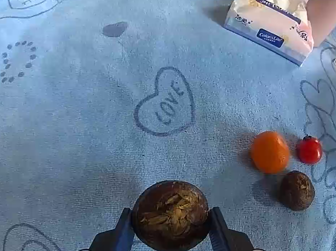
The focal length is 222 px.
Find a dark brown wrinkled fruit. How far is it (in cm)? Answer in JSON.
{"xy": [169, 221], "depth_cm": 10.3}
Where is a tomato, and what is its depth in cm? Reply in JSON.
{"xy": [309, 150], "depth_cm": 19.9}
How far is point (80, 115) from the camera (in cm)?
19.2
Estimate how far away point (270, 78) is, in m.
0.245
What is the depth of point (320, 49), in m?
0.307
